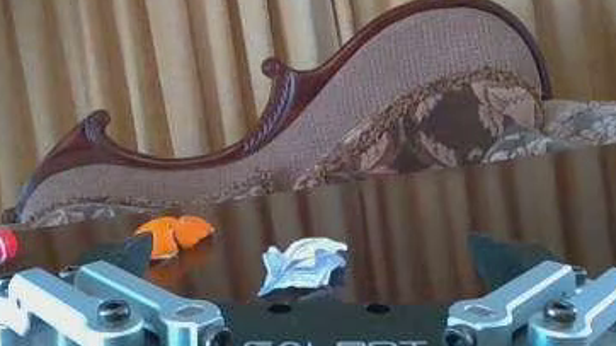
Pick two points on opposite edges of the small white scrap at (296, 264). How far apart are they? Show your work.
Actual size ≈ 6.2 cm
Edges: (267, 269), (345, 257)
Size in the image = √((345 - 267)² + (269 - 257)²) = 79 px
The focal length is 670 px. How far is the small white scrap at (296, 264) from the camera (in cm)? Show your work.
Depth = focal length × actual size / size in the image = 670 × 6.2 / 79 = 52.6 cm
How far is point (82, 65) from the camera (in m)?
2.583
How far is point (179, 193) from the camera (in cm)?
195.9
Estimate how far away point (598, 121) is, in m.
1.531
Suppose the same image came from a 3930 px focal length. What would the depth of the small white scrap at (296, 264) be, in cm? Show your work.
Depth = focal length × actual size / size in the image = 3930 × 6.2 / 79 = 308.4 cm
